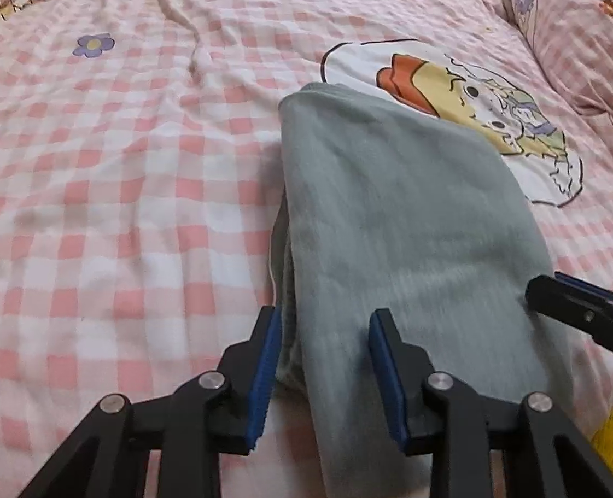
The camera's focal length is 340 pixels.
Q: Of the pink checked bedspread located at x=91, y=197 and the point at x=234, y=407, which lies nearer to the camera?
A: point at x=234, y=407
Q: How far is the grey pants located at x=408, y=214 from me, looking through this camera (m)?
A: 0.155
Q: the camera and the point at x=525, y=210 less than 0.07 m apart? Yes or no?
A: no
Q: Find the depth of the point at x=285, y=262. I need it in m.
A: 0.155
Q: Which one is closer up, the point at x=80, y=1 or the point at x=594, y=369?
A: point at x=594, y=369
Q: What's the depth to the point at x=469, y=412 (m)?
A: 0.065
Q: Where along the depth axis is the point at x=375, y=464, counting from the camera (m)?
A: 0.095
